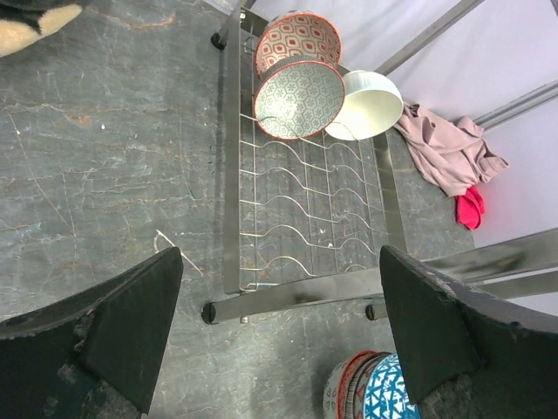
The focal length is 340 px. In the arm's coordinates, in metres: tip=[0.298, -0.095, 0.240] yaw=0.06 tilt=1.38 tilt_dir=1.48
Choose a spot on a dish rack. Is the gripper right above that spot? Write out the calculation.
Dish rack: pixel (312, 207)
Where the gripper would land: (131, 315)
Gap right in the image ≈ 0.229 m
Gap up in the image ≈ 0.174 m
Image right, in the arm's axes = (cos(yaw), sin(yaw)) = (cos(0.06), sin(0.06)) = (0.998, 0.060)
Image up, in the arm's axes = (-sin(yaw), cos(yaw)) = (-0.060, 0.998)
Move = gap right × image right + gap up × image up = 0.229 × (0.998, 0.060) + 0.174 × (-0.060, 0.998) = (0.218, 0.187) m
New position = tip + move = (0.298, -0.095) + (0.218, 0.187) = (0.516, 0.092) m
Length of the move = √(0.218² + 0.187²) = 0.287 m
Lined up (within 0.02 m)? 0.287 ≥ 0.02, so no
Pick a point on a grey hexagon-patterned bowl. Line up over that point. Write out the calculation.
Grey hexagon-patterned bowl: pixel (299, 99)
Where the gripper would land: (131, 315)
Gap right in the image ≈ 0.153 m
Gap up in the image ≈ 0.290 m
Image right, in the arm's axes = (cos(yaw), sin(yaw)) = (cos(0.06), sin(0.06)) = (0.998, 0.060)
Image up, in the arm's axes = (-sin(yaw), cos(yaw)) = (-0.060, 0.998)
Move = gap right × image right + gap up × image up = 0.153 × (0.998, 0.060) + 0.290 × (-0.060, 0.998) = (0.135, 0.299) m
New position = tip + move = (0.298, -0.095) + (0.135, 0.299) = (0.433, 0.204) m
Length of the move = √(0.135² + 0.299²) = 0.328 m
Lined up before the move (within 0.02 m)? 0.328 ≥ 0.02, so no
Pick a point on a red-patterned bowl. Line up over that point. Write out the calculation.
Red-patterned bowl: pixel (299, 32)
Where the gripper would land: (131, 315)
Gap right in the image ≈ 0.129 m
Gap up in the image ≈ 0.376 m
Image right, in the arm's axes = (cos(yaw), sin(yaw)) = (cos(0.06), sin(0.06)) = (0.998, 0.060)
Image up, in the arm's axes = (-sin(yaw), cos(yaw)) = (-0.060, 0.998)
Move = gap right × image right + gap up × image up = 0.129 × (0.998, 0.060) + 0.376 × (-0.060, 0.998) = (0.106, 0.383) m
New position = tip + move = (0.298, -0.095) + (0.106, 0.383) = (0.404, 0.288) m
Length of the move = √(0.106² + 0.383²) = 0.397 m
Lined up before the move (within 0.02 m)? 0.397 ≥ 0.02, so no
